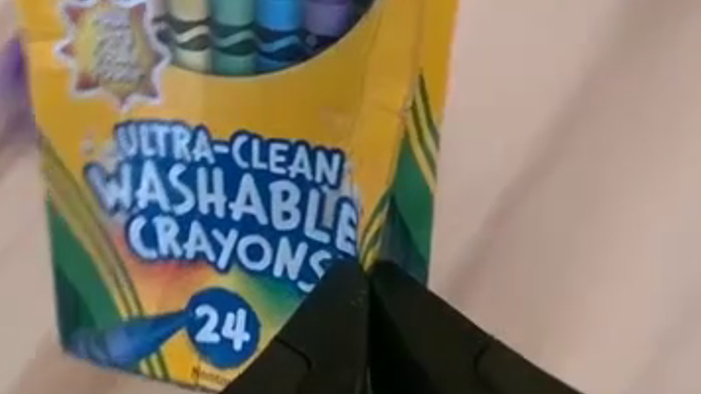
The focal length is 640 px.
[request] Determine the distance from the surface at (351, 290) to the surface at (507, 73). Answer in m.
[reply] about 0.145 m
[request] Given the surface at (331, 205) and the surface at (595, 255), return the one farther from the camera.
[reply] the surface at (595, 255)
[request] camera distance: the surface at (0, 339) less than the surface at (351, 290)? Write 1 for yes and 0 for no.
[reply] 0
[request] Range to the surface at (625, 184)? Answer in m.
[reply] about 0.215 m
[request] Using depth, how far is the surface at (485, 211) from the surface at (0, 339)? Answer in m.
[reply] about 0.156 m
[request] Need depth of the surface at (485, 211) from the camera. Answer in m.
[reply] about 0.209 m
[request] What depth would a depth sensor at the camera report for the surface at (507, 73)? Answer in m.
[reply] about 0.216 m
